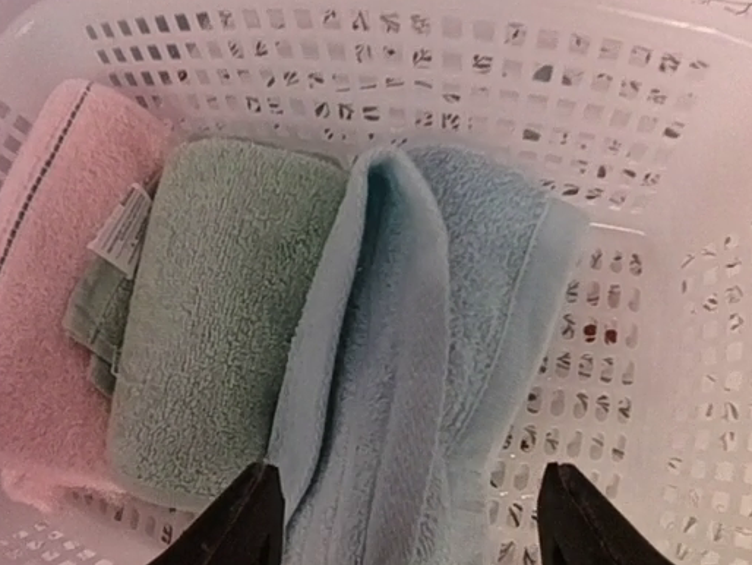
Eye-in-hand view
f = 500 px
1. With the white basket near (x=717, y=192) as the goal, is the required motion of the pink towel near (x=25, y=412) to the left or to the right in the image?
Right.
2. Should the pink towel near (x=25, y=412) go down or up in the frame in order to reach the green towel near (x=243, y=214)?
Up.
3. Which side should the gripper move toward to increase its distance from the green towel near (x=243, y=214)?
Right.
